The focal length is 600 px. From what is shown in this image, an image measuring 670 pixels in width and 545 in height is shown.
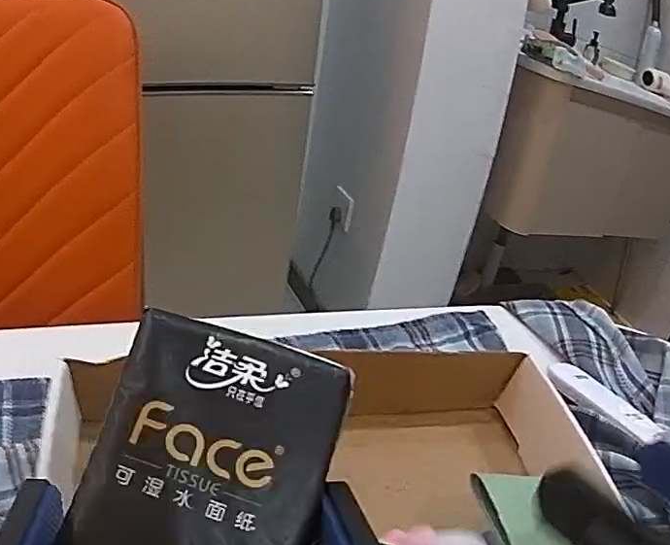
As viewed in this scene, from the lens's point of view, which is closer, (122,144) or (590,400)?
(590,400)

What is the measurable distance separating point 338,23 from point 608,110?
70.0 cm

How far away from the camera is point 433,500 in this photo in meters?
0.270

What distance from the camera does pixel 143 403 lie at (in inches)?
4.30

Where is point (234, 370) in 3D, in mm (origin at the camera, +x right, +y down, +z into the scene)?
(-20, 20, 118)

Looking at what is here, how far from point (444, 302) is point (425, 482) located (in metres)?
1.249

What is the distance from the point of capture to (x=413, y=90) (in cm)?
116.6

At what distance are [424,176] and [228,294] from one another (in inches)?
19.26

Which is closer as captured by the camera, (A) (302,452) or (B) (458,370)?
(A) (302,452)

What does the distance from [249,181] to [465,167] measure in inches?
20.50

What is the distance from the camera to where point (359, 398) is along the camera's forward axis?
0.974ft

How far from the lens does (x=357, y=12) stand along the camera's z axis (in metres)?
1.323

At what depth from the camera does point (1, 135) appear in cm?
42.4

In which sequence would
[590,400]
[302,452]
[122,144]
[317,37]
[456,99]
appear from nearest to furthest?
[302,452] < [590,400] < [122,144] < [317,37] < [456,99]

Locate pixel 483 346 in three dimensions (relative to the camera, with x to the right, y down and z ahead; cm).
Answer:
(10.4, 4.8, 40.3)

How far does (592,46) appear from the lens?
1732 millimetres

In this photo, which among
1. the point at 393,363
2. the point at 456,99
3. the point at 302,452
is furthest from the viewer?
the point at 456,99

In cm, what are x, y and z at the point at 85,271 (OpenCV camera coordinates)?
(-19.9, -0.3, 45.0)

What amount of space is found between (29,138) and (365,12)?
1.045 metres

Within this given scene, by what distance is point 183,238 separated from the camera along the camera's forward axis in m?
1.033

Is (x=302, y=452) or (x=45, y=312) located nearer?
(x=302, y=452)

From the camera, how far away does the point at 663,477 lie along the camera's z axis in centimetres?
17.6

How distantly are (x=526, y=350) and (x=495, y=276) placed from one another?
68.49 inches
